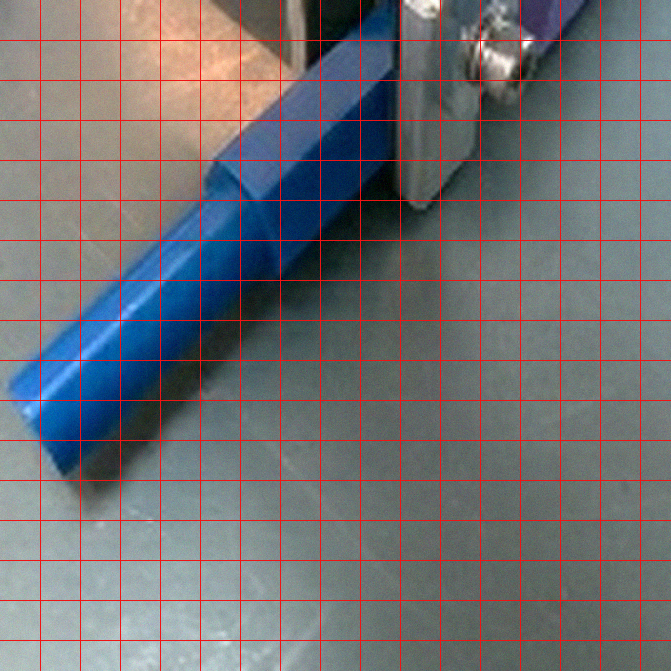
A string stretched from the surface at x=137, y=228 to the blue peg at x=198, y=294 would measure 2.5 centimetres.
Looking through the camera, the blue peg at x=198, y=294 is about 12.6 centimetres away.
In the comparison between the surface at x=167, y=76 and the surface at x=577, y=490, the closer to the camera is the surface at x=577, y=490.
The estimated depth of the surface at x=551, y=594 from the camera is 11.4 centimetres.
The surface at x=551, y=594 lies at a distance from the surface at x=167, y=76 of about 11.9 centimetres.
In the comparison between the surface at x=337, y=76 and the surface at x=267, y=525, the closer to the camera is the surface at x=267, y=525.
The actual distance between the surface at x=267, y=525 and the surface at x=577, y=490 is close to 5.4 centimetres.
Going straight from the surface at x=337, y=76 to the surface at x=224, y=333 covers 4.6 centimetres.
